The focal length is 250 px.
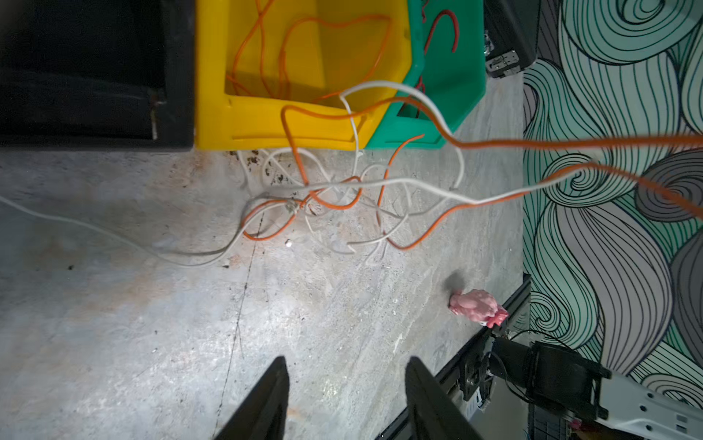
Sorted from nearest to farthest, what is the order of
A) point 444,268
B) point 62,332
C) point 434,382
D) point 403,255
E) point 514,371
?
point 434,382, point 62,332, point 403,255, point 444,268, point 514,371

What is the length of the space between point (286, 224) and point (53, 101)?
4.93 inches

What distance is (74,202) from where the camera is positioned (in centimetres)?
11.6

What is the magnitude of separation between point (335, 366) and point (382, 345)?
0.066 metres

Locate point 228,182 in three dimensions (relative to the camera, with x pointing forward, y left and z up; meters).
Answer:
(0.161, 0.081, 0.023)

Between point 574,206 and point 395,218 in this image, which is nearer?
point 395,218

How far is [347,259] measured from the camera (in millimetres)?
232

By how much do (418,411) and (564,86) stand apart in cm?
75.2

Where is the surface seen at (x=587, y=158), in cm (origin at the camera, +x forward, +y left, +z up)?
(56.1, -52.1, 12.7)

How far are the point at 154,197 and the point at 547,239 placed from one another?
78.0cm

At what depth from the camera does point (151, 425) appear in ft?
0.445

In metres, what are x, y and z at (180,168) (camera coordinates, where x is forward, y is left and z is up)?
(0.143, 0.101, 0.028)

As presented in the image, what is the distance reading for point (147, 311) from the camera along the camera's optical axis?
0.134 metres

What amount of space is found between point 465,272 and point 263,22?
0.394 metres

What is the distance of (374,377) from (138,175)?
0.865 ft

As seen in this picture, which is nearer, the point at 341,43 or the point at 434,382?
the point at 434,382

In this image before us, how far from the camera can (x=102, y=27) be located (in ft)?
0.391

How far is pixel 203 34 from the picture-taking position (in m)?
0.091

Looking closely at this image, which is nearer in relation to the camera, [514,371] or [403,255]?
[403,255]

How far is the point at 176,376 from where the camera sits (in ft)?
0.471

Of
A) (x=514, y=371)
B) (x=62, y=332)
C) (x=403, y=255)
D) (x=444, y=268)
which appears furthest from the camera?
(x=514, y=371)

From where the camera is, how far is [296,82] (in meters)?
0.189

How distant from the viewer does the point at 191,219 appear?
0.484ft
